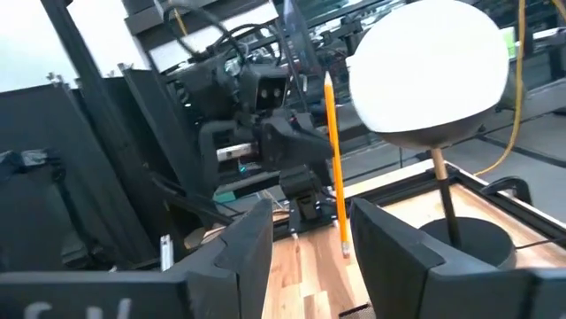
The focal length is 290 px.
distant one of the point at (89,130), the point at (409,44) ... the point at (89,130)
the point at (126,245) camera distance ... 216.0 centimeters
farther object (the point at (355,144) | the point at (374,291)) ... the point at (355,144)
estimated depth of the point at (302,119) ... 31.8 centimeters
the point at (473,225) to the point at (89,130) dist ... 249.8 centimeters
